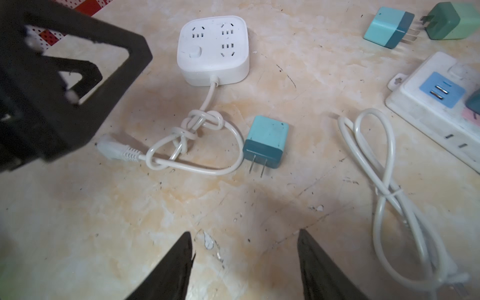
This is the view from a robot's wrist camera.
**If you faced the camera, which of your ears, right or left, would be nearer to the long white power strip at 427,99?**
Left.

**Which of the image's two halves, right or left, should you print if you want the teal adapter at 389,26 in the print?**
Right.

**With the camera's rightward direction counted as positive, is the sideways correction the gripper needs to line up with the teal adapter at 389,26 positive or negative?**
Positive.

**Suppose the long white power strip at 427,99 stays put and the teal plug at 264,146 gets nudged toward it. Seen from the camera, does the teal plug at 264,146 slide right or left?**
Right.

